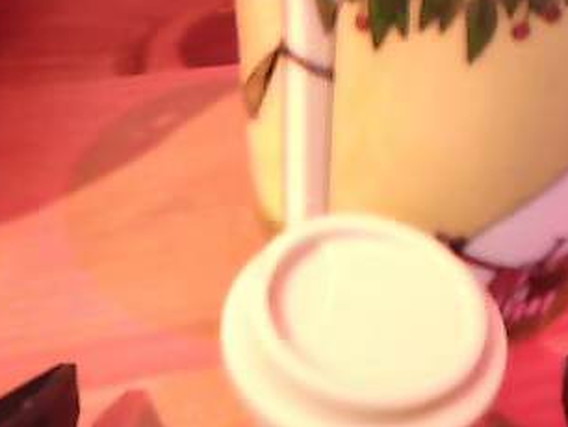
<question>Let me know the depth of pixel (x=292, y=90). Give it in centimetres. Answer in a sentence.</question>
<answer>Along the camera's viewing axis, pixel (x=292, y=90) is 12.4 centimetres out.</answer>
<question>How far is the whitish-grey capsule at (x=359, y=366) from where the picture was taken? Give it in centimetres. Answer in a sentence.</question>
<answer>From the viewpoint of this photo, the whitish-grey capsule at (x=359, y=366) is 10.2 centimetres away.</answer>
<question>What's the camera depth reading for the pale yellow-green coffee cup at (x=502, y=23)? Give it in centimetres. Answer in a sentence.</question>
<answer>As far as I can tell, the pale yellow-green coffee cup at (x=502, y=23) is 9.9 centimetres from the camera.</answer>
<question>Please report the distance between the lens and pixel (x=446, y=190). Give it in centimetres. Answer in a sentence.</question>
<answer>The range from the camera to pixel (x=446, y=190) is 12.0 centimetres.</answer>
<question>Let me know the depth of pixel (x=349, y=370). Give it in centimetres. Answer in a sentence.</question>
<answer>From the lens, pixel (x=349, y=370) is about 10.1 centimetres away.</answer>
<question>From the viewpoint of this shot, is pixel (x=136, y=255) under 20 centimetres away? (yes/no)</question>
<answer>Yes.</answer>
